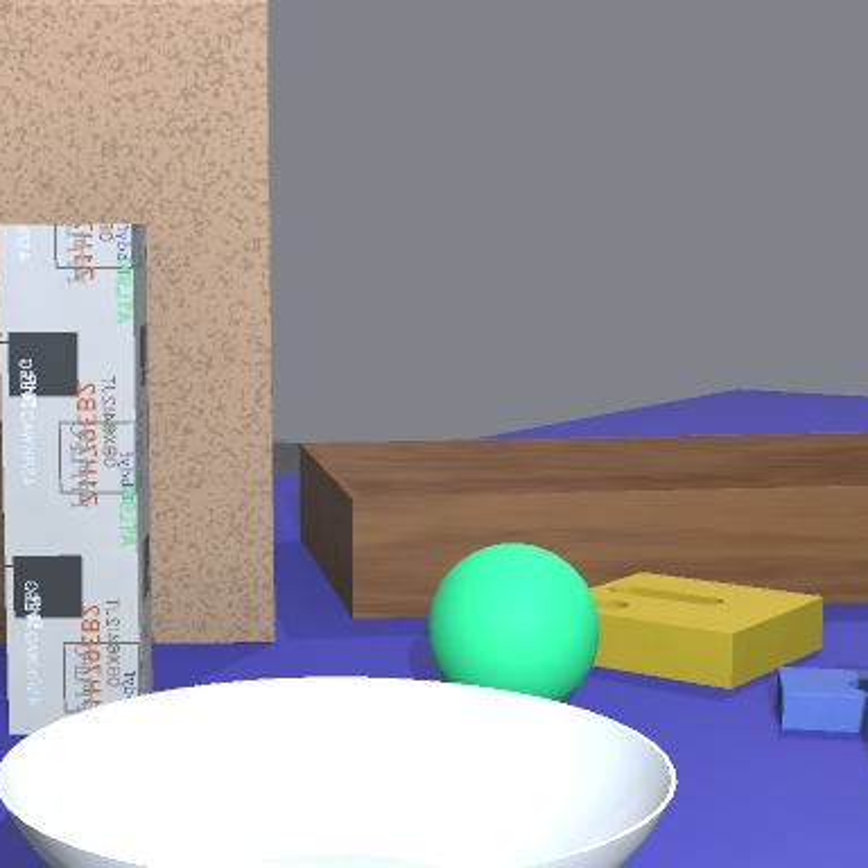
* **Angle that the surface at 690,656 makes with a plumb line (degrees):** 0 deg
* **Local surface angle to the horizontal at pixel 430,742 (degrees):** 51 deg
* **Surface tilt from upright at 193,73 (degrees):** 23 deg
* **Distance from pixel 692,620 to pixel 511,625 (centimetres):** 10.6cm
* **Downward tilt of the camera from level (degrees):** 7 deg
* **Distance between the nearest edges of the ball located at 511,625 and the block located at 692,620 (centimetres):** 4.5cm
